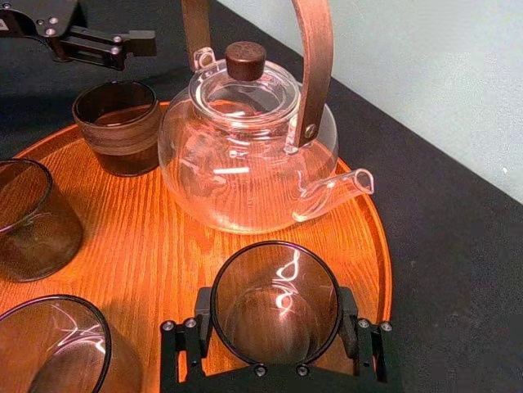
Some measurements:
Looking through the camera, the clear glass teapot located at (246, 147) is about 210 millimetres away.
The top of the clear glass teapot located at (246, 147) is 128 millimetres above the table.
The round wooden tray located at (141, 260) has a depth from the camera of 241 millimetres.
